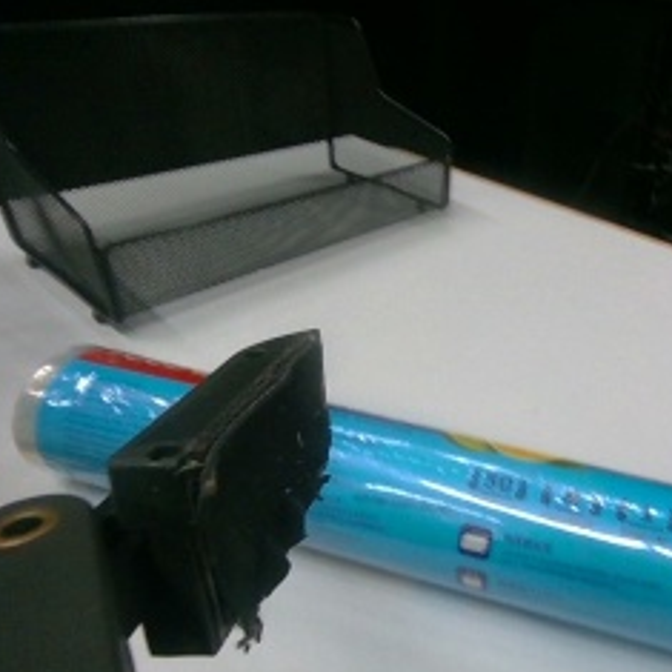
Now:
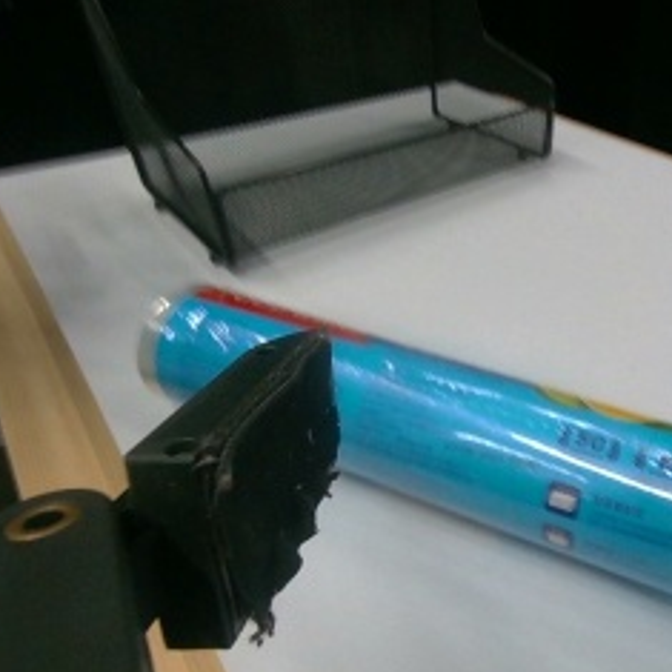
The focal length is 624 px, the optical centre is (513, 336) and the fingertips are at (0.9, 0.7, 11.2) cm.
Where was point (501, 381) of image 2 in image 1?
[410, 430]
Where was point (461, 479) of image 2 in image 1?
[372, 530]
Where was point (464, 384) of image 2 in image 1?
[374, 435]
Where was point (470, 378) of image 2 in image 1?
[379, 429]
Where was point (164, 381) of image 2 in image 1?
[46, 451]
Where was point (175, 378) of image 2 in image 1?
[60, 447]
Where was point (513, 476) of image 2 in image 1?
[426, 523]
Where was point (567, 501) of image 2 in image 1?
[480, 544]
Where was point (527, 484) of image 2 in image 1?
[440, 530]
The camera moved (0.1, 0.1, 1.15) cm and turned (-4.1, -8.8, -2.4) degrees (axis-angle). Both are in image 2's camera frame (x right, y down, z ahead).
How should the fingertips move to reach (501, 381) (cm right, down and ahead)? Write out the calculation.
Same point in image 1: (410, 430)
Lens distortion: small
Corrected for the turn = (410, 430) rotated by (4.1, 8.8, 2.4) degrees = (504, 381)
Parallax in x = 504 - 501 = 3 px, too small to triangulate
Depth by eye ≈ 24.5 cm
Right of the camera = (x - centre x) * depth / focal length = (501 - 513) * 24.5 / 624 = -0.5 cm
Down from the camera = (y - centre y) * depth / focal length = (381 - 336) * 24.5 / 624 = 1.8 cm
Offset = (right, down, depth) - fingertips = (-0.5, 1.8, 24.5) - (0.9, 0.7, 11.2) = (-1.4, 1.1, 13.3) cm
If I closed now, would that point be between the fingertips? no
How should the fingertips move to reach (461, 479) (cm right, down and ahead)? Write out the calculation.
Same point in image 1: (372, 530)
Lens distortion: small
Corrected for the turn = (372, 530) rotated by (4.1, 8.8, 2.4) degrees = (465, 474)
Parallax in y = 474 - 479 = -5 px, too small to triangulate
Depth by eye ≈ 23.2 cm
Right of the camera = (x - centre x) * depth / focal length = (461 - 513) * 23.2 / 624 = -1.9 cm
Down from the camera = (y - centre y) * depth / focal length = (479 - 336) * 23.2 / 624 = 5.3 cm
Offset = (right, down, depth) - fingertips = (-1.9, 5.3, 23.2) - (0.9, 0.7, 11.2) = (-2.8, 4.6, 12.0) cm
If I closed now, would that point be between the fingertips? no
